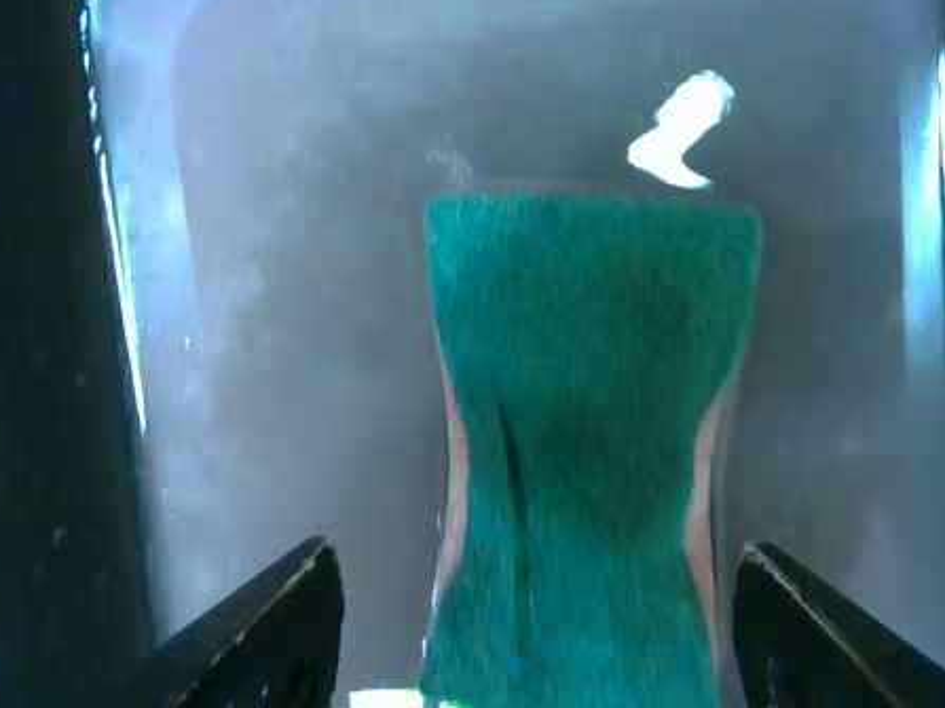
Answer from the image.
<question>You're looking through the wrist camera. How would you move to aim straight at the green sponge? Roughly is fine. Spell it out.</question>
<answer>one centimetre to the right / three centimetres up</answer>
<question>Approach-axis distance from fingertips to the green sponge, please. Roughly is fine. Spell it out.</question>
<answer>three centimetres</answer>
